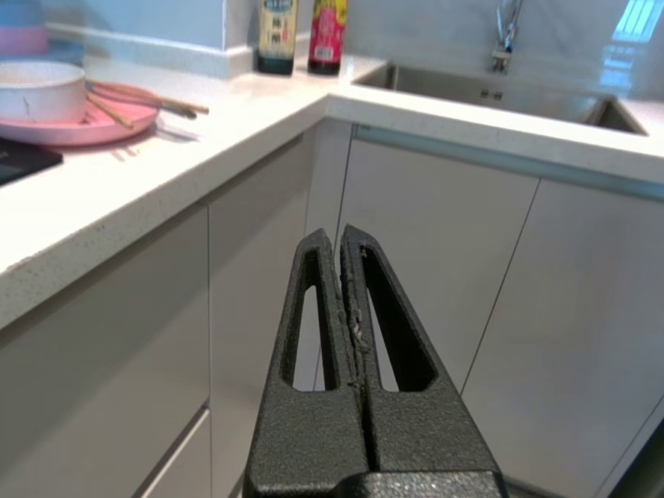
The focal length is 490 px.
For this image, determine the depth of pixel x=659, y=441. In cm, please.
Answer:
Approx. 95.0 centimetres
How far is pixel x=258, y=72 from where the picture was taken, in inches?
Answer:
Approx. 35.7 inches
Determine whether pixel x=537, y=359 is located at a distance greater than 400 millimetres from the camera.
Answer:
Yes
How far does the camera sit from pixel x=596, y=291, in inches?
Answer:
Approx. 33.2 inches
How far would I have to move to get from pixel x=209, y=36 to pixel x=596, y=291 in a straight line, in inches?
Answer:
Approx. 30.8 inches
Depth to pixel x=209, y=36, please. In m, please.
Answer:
Approx. 0.821 metres
